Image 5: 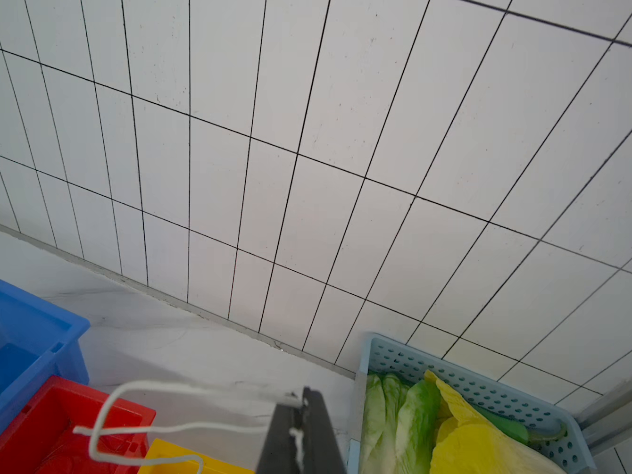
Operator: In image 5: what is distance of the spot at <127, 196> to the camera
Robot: 45.2 centimetres
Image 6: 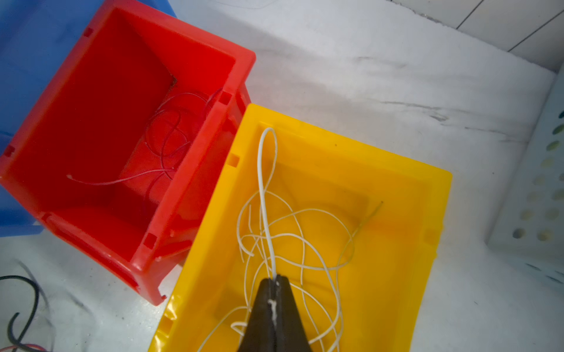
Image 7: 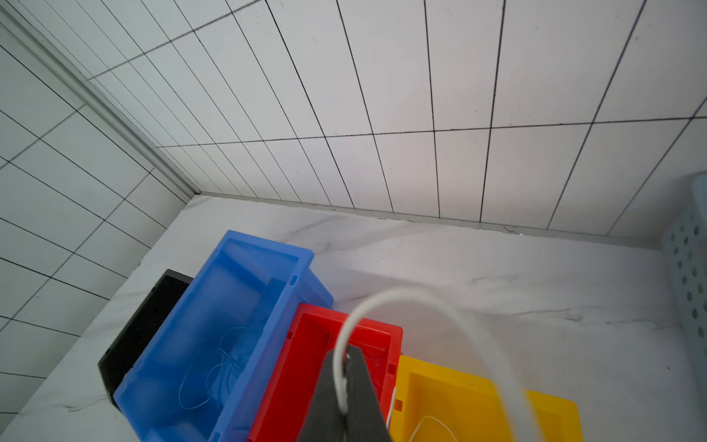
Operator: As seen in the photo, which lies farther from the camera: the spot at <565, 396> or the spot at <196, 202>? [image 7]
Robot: the spot at <196, 202>
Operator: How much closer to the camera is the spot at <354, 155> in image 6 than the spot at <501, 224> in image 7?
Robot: 24.0 centimetres
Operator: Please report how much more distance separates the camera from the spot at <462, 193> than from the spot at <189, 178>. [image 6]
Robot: 6.0 centimetres
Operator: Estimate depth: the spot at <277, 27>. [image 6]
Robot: 21.7 centimetres
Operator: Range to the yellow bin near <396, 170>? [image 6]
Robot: 10.7 centimetres
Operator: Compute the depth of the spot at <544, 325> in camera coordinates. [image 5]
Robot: 38.4 centimetres
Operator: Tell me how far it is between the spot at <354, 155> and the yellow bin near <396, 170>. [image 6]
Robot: 2.3 centimetres
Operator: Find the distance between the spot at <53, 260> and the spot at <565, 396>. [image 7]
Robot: 85.7 centimetres
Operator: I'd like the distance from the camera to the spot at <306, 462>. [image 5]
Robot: 6.9 centimetres
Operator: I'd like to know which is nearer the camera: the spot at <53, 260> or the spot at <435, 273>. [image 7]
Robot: the spot at <435, 273>
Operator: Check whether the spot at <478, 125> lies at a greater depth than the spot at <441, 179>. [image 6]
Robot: yes
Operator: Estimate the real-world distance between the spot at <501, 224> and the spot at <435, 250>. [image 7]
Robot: 10.1 centimetres
